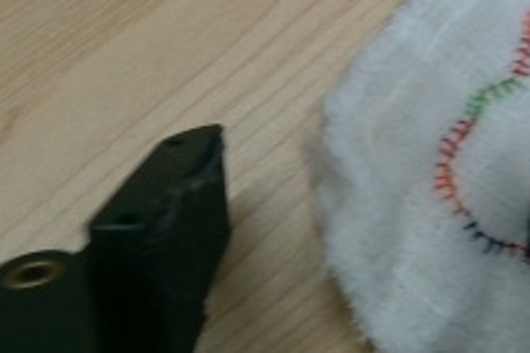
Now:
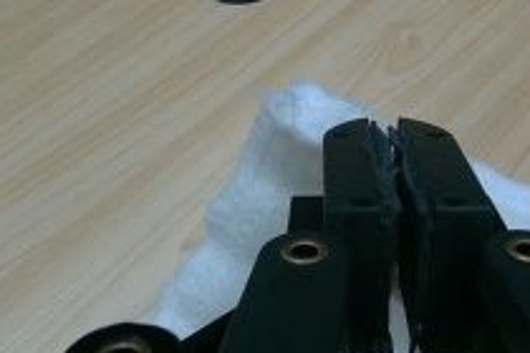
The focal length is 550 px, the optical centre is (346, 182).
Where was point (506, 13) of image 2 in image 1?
out of view
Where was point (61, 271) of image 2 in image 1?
out of view
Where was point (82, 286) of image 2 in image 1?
out of view
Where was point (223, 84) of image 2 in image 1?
out of view
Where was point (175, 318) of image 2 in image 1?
out of view
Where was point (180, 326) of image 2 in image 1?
out of view
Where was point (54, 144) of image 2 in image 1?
out of view
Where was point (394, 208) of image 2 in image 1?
on the gripper
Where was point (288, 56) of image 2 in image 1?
out of view
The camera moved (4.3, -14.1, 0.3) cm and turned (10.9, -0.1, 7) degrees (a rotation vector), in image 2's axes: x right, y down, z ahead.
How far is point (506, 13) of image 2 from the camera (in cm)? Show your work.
In image 1: out of view, so can't triangulate
Estimated depth ≈ 26.4 cm
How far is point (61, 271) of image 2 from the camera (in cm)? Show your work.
In image 1: out of view, so can't triangulate
Estimated depth ≈ 19.4 cm
